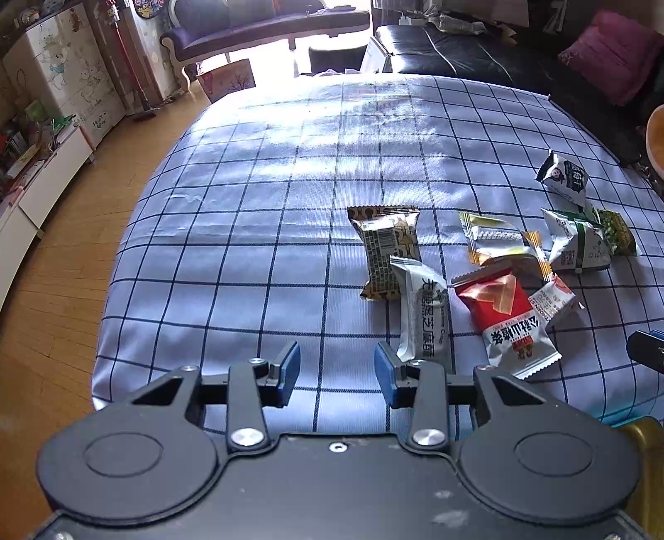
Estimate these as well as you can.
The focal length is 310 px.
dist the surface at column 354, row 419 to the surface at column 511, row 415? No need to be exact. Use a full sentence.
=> The straight-line distance between the surface at column 354, row 419 and the surface at column 511, row 415 is 12 cm.
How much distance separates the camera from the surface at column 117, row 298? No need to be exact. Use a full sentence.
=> The camera is separated from the surface at column 117, row 298 by 22 cm.
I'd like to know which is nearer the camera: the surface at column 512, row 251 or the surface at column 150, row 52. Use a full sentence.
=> Measured from the camera, the closer of the surface at column 512, row 251 and the surface at column 150, row 52 is the surface at column 512, row 251.
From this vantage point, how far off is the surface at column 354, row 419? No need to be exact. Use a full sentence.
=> The surface at column 354, row 419 has a depth from the camera of 17 cm.
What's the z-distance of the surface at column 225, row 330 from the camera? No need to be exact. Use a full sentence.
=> The range from the camera to the surface at column 225, row 330 is 20 cm.
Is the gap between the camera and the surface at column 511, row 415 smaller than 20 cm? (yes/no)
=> yes
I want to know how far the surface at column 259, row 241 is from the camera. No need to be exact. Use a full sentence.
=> The image puts the surface at column 259, row 241 at a depth of 24 cm.
